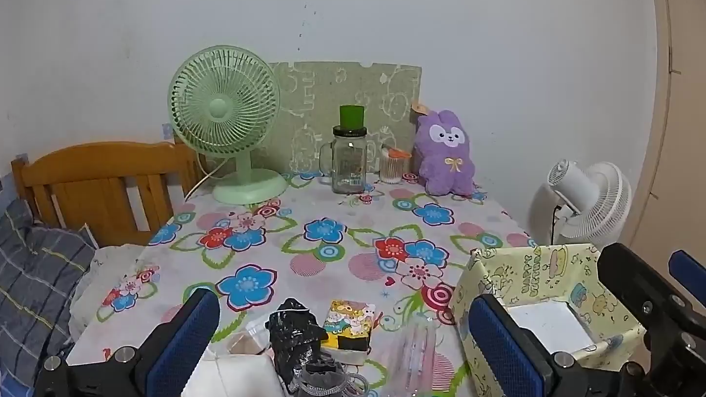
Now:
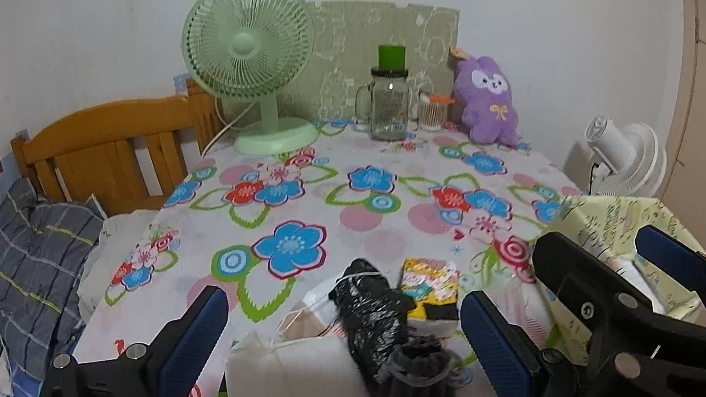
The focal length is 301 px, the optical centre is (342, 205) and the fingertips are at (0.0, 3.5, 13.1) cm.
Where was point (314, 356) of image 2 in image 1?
[245, 366]
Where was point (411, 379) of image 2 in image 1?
[310, 389]
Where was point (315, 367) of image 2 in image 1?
[244, 374]
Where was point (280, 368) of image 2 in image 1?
[218, 371]
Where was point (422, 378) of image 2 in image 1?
[319, 389]
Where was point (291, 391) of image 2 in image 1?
[224, 389]
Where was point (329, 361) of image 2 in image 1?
[255, 371]
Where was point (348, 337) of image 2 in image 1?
[274, 356]
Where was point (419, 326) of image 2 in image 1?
[333, 354]
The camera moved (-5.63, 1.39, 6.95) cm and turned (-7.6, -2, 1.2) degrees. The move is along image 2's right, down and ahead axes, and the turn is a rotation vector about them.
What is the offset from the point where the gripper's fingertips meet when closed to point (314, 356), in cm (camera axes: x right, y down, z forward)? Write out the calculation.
Match in image 1: (245, 366)
Lens distortion: too large to triangulate
Depth by eye ≈ 17.7 cm
Right of the camera ≈ -1.8 cm
Down from the camera ≈ 9.7 cm
Offset = (right, down, depth) - fingertips = (-1.8, 9.7, 17.7) - (0.0, 3.5, 13.1) = (-1.8, 6.2, 4.6) cm
Is that point where the fingertips would close? no
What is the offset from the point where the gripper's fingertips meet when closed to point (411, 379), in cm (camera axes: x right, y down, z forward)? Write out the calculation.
Match in image 1: (310, 389)
Lens distortion: too large to triangulate
Depth by eye ≈ 15.4 cm
Right of the camera ≈ 4.1 cm
Down from the camera ≈ 10.3 cm
Offset = (right, down, depth) - fingertips = (4.1, 10.3, 15.4) - (0.0, 3.5, 13.1) = (4.1, 6.8, 2.3) cm
Is that point where the fingertips would close? no
